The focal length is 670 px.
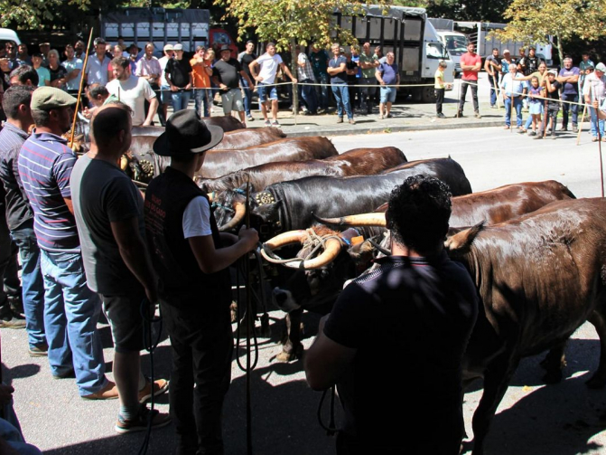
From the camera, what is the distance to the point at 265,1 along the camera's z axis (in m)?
18.3

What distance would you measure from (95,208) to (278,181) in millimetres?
3512

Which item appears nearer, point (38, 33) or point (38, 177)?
point (38, 177)

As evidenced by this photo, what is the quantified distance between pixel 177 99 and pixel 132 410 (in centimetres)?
1325

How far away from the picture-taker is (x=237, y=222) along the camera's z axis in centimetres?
521

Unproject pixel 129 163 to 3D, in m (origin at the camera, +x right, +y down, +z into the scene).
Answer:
(-2.03, -0.75, 7.83)

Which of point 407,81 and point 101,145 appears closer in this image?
point 101,145

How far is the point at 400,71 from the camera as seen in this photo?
80.6 ft

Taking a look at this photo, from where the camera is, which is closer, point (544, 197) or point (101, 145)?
point (101, 145)

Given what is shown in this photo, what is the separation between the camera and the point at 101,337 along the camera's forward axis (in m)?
5.98

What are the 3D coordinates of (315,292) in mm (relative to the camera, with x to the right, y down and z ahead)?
(86, 441, 4523)

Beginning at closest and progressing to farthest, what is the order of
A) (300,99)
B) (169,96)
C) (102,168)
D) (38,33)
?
(102,168) → (169,96) → (300,99) → (38,33)

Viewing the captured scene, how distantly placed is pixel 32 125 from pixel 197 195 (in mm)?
2753

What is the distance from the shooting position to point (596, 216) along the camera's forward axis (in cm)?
459

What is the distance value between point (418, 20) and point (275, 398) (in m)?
21.8

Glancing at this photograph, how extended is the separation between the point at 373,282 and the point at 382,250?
3.52 ft

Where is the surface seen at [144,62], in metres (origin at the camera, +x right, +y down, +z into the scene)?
(-4.02, -4.16, 16.93)

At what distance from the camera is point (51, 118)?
4554mm

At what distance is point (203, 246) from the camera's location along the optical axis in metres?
3.41

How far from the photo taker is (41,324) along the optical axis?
217 inches

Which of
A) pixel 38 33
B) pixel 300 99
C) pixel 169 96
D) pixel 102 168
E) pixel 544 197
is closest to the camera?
pixel 102 168

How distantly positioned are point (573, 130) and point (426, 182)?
17.7 metres

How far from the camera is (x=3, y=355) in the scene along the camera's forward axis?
221 inches
